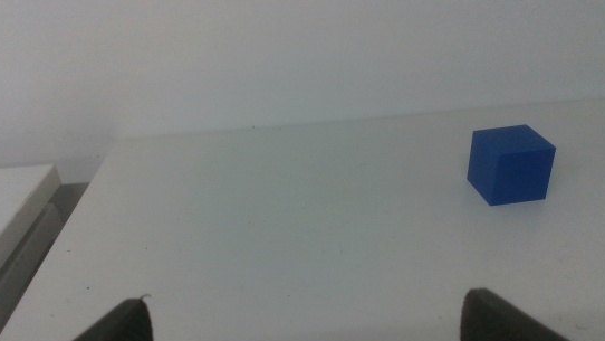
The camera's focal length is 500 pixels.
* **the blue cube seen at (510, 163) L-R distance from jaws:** Right: 176 millimetres
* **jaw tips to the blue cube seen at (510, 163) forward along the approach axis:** 296 millimetres
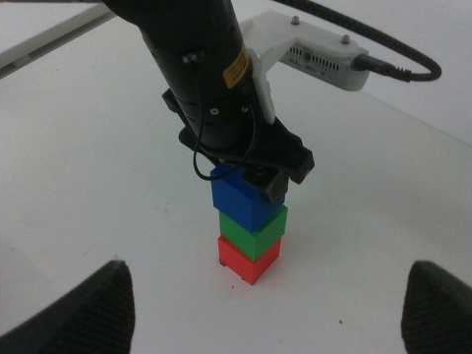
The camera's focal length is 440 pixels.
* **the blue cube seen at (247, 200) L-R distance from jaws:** Left: 6 millimetres
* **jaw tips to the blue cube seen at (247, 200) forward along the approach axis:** 247 millimetres
